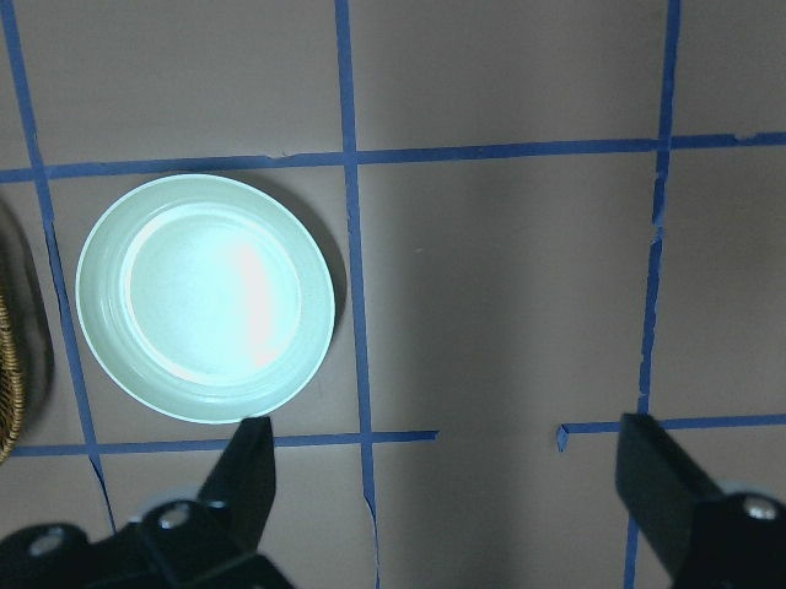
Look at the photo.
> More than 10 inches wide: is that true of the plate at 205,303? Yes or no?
no
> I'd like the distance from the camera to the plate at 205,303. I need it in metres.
~0.464 metres
